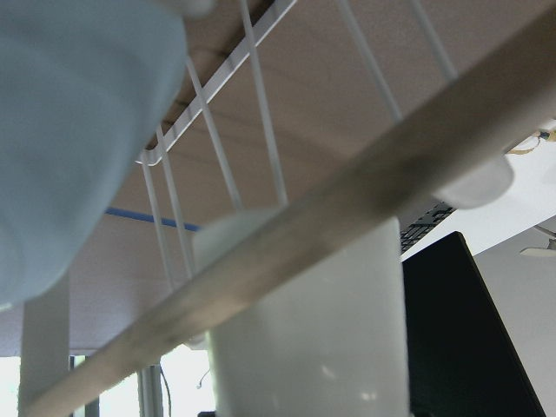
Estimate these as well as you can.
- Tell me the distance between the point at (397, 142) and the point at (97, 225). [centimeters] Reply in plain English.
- The vector from the point at (397, 142) to the point at (97, 225) has a length of 34.4 cm.
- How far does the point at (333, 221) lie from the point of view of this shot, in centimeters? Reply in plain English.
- The point at (333, 221) sits 7.2 cm from the camera.
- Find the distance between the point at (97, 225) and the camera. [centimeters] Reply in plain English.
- In this image, the depth of the point at (97, 225) is roughly 35.5 cm.
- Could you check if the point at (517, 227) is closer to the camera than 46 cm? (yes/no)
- No
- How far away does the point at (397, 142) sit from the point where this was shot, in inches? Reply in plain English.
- From where the picture was taken, the point at (397, 142) is about 2.5 in away.
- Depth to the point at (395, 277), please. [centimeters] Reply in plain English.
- Relative to the camera, the point at (395, 277) sits at a depth of 11.6 cm.
